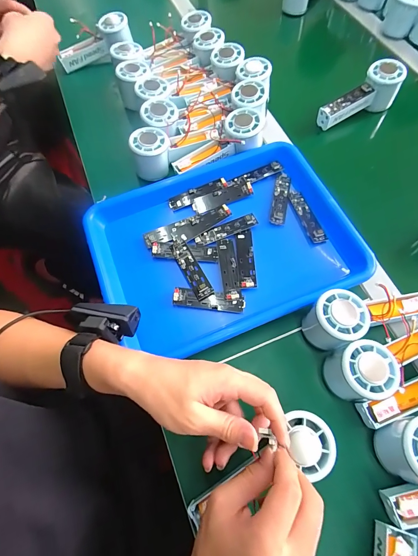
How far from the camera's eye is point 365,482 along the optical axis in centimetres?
32.2

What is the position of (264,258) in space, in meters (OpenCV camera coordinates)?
(0.076, -0.027, 0.417)

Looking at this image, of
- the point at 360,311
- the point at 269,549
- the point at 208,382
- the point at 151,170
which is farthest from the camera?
the point at 151,170

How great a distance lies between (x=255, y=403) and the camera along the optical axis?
0.262 m

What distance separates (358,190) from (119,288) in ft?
2.704

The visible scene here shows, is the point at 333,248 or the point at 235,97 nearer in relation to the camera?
the point at 333,248

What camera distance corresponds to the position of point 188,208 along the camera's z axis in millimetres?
454

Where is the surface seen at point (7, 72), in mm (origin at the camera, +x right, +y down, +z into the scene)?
(-288, -295, 432)

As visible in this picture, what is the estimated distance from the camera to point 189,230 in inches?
17.08

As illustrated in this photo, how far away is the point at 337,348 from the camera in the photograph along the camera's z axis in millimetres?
353

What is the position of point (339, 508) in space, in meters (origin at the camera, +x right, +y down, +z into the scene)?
(0.139, 0.245, 0.326)

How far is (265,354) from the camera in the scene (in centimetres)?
39.7

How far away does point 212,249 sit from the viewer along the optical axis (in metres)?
0.422

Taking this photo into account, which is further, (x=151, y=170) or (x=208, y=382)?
(x=151, y=170)

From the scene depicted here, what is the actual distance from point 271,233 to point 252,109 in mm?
200

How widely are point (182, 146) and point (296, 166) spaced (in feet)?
0.590

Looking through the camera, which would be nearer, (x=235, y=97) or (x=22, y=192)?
(x=235, y=97)

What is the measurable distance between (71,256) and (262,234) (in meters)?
0.730

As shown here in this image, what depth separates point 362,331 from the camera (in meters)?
0.321

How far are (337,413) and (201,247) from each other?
0.266m

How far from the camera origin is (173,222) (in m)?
0.442

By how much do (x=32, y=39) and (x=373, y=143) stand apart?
2.709 ft

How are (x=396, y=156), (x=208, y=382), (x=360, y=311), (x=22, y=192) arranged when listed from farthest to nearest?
1. (x=396, y=156)
2. (x=22, y=192)
3. (x=360, y=311)
4. (x=208, y=382)
